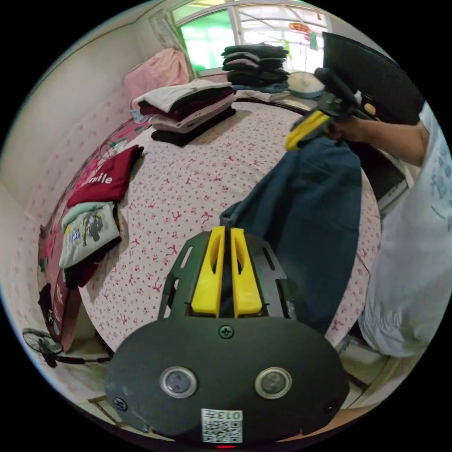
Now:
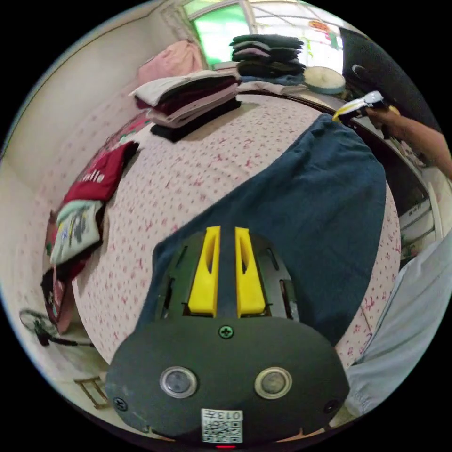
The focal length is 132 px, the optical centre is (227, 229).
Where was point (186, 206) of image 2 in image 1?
[212, 197]
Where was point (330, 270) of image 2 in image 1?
[330, 228]
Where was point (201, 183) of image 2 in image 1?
[221, 178]
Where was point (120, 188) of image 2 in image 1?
[131, 189]
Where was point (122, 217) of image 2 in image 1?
[142, 213]
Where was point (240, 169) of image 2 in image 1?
[251, 167]
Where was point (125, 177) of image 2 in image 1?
[134, 179]
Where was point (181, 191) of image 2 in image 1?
[203, 185]
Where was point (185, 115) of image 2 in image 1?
[192, 121]
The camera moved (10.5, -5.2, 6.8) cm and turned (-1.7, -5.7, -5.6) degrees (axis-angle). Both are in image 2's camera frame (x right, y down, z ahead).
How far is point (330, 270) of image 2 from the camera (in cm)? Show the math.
Match in image 1: (330, 228)
Lens distortion: too large to triangulate
Depth ≈ 17.1 cm
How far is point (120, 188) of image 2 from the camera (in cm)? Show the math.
Match in image 1: (131, 189)
Lens distortion: too large to triangulate
Depth ≈ 43.3 cm
